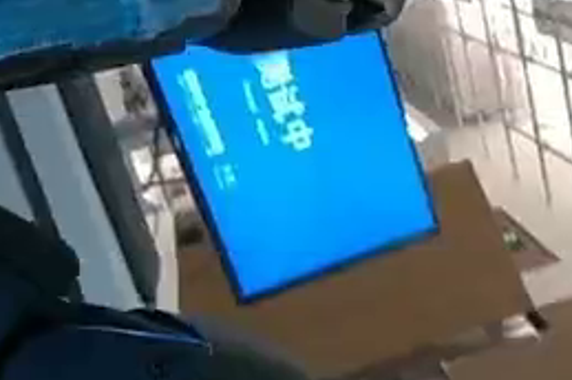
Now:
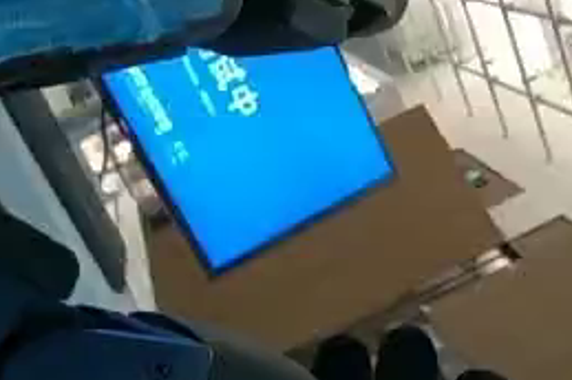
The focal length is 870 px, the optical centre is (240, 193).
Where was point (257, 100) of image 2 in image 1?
[311, 136]
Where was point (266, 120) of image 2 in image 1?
[316, 155]
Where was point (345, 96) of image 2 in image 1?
[399, 143]
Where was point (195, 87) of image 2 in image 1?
[253, 115]
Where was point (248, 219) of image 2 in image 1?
[285, 252]
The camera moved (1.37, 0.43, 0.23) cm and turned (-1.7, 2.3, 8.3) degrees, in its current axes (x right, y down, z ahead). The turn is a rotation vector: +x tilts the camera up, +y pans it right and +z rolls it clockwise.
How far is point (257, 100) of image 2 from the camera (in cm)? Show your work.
Match in image 1: (311, 136)
Lens distortion: small
Corrected for the turn = (311, 136) rotated by (1.7, -2.3, -8.3) degrees = (265, 103)
Shift in x = 265 - 257 = 8 px, too small to triangulate
Estimated depth ≈ 131.7 cm
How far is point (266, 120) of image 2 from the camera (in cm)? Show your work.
Match in image 1: (316, 155)
Lens distortion: small
Corrected for the turn = (316, 155) rotated by (1.7, -2.3, -8.3) degrees = (273, 121)
Shift in x = 273 - 266 = 7 px, too small to triangulate
Estimated depth ≈ 132.6 cm
